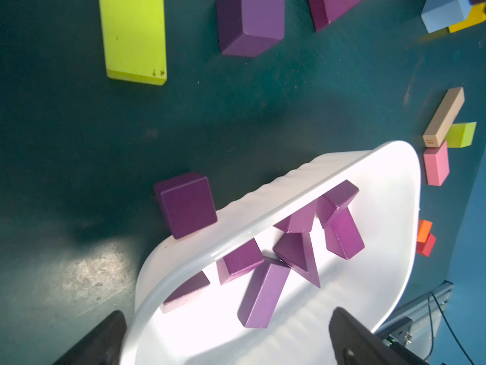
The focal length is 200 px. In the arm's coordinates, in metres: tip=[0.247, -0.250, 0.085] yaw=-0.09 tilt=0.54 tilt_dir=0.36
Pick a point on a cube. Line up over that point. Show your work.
Cube: pixel (183, 193)
Going straight down, the gripper lands at: (197, 268)
Error right in the image ≈ -0.006 m
Error up in the image ≈ 0.046 m
Image right, in the arm's axes = (cos(yaw), sin(yaw)) = (cos(-0.09), sin(-0.09)) = (0.996, -0.090)
Image up, in the arm's axes = (-sin(yaw), cos(yaw)) = (0.090, 0.996)
Move = error right × image right + error up × image up = -0.006 × (0.996, -0.090) + 0.046 × (0.090, 0.996) = (-0.002, 0.046) m
Target = tip + move = (0.247, -0.250) + (-0.002, 0.046) = (0.245, -0.204) m
Distance to move = √((-0.002)² + 0.046²) = 0.046 m
Lined up before the move (within 0.02 m)? 0.046 ≥ 0.02, so no
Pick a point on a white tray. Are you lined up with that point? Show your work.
White tray: pixel (200, 333)
Going straight down, the gripper lands at: (197, 268)
Error right in the image ≈ 0.010 m
Error up in the image ≈ -0.078 m
Image right, in the arm's axes = (cos(yaw), sin(yaw)) = (cos(-0.09), sin(-0.09)) = (0.996, -0.090)
Image up, in the arm's axes = (-sin(yaw), cos(yaw)) = (0.090, 0.996)
Move = error right × image right + error up × image up = 0.010 × (0.996, -0.090) + (-0.078) × (0.090, 0.996) = (0.003, -0.079) m
Target = tip + move = (0.247, -0.250) + (0.003, -0.079) = (0.250, -0.329) m
Distance to move = √(0.003² + (-0.079)²) = 0.079 m
Lined up (within 0.02 m)? 0.079 ≥ 0.02, so no
